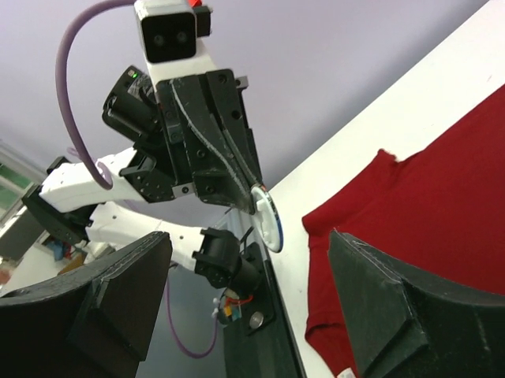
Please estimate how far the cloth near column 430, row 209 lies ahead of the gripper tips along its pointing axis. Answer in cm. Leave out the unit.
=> 18.5
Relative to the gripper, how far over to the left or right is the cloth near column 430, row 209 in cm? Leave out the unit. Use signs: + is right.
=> +26.5
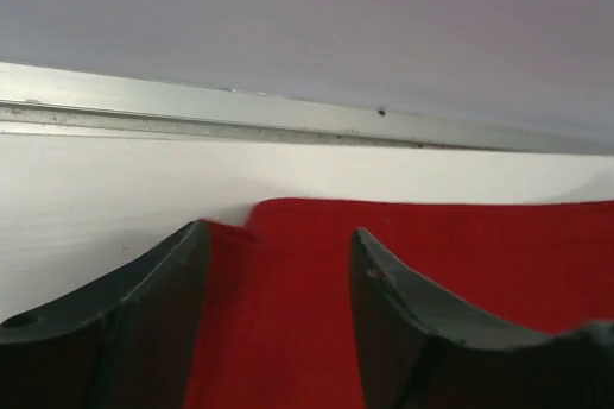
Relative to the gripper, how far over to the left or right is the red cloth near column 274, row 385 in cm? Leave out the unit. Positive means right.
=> -0.3
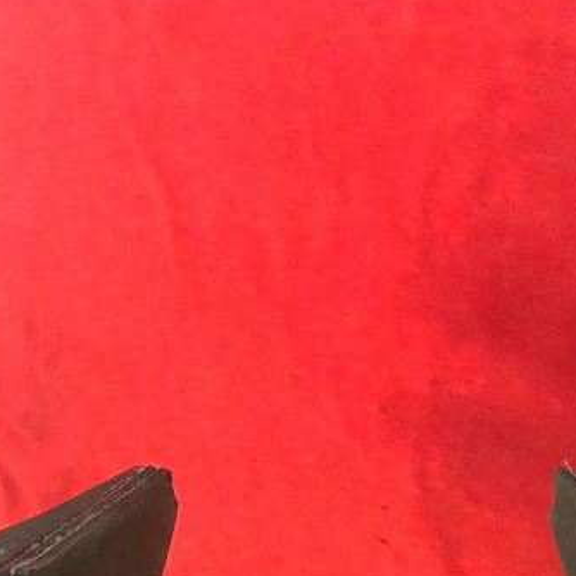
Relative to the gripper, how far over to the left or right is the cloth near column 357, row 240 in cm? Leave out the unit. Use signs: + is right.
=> +0.1
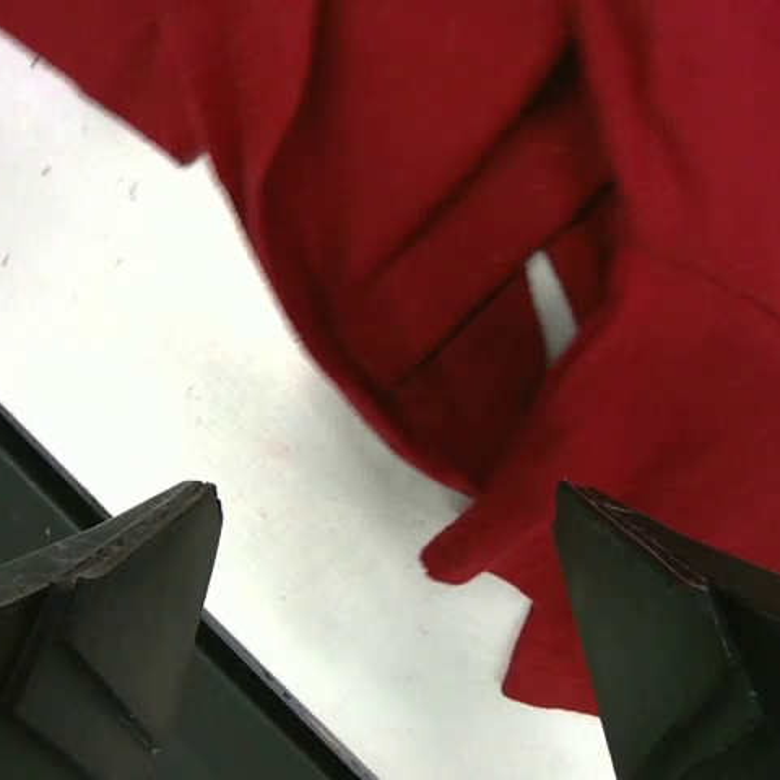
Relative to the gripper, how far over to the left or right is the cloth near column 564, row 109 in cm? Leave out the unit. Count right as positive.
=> +5.1
